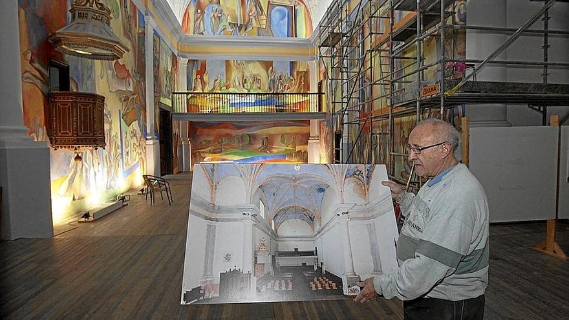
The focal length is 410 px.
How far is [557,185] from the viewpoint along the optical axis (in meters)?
5.94

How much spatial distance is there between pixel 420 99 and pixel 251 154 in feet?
50.6

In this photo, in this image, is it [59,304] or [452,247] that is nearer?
[452,247]

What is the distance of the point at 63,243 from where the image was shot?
21.1 ft

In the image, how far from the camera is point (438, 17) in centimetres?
848

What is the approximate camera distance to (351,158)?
1480 centimetres

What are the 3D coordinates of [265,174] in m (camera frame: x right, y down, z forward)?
(-0.16, 0.12, 3.37)

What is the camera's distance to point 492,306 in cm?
395

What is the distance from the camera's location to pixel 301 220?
331 centimetres

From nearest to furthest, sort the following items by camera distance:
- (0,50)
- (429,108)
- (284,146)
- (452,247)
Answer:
(452,247), (0,50), (429,108), (284,146)

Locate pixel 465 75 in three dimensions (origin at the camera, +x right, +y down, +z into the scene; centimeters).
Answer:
(337, -157, 756)

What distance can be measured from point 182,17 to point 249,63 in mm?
4073

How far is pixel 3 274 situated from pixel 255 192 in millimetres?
3693

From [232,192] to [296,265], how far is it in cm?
76

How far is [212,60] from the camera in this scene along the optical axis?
70.4 ft

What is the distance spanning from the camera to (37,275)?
493 centimetres

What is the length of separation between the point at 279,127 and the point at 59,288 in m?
17.7

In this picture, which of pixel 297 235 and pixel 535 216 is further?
pixel 535 216

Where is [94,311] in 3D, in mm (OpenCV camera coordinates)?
(-1813, 1445, 3885)

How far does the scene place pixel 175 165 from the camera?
2008 cm

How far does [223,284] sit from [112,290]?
2.14m

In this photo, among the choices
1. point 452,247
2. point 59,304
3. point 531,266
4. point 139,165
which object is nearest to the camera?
point 452,247

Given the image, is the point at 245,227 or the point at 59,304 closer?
the point at 245,227
